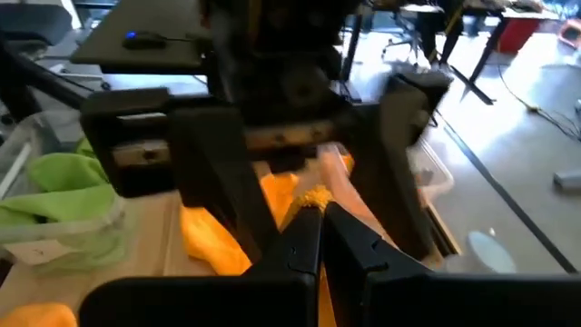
pixel (380, 143) distance to camera:
13.9 cm.
depth offset pixel (524, 119) relative to pixel (184, 117):
263.6 cm.
nearest pick (pixel (511, 16), pixel (456, 92)):
Pixel (511, 16).
